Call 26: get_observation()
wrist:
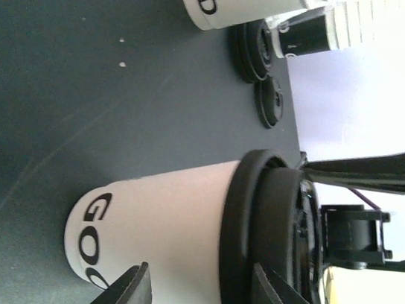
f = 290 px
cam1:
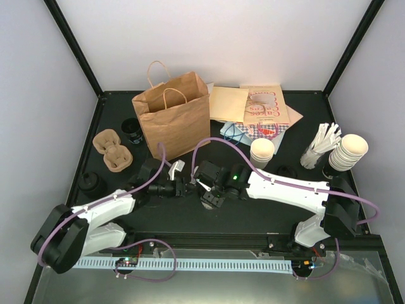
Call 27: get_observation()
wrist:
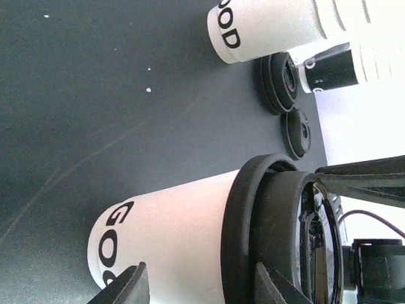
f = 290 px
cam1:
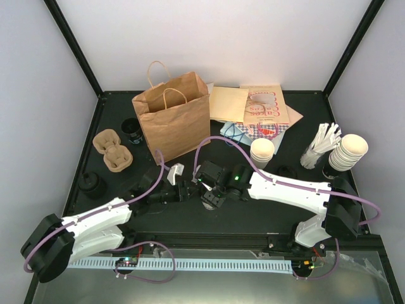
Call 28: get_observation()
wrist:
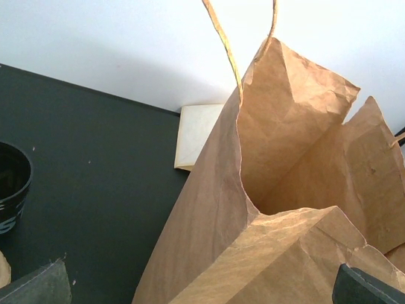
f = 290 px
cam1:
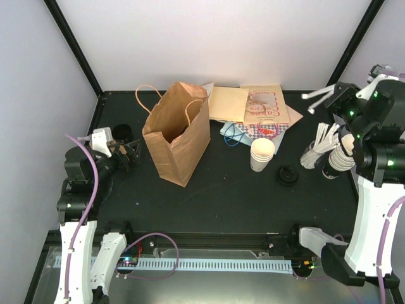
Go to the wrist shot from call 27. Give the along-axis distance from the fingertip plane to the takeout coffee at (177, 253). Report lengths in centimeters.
The takeout coffee at (177, 253): 1.8 centimeters.

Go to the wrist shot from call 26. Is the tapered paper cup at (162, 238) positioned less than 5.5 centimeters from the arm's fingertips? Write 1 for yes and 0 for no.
1

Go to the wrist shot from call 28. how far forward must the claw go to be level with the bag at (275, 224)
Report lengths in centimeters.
The bag at (275, 224): 5.2 centimeters.

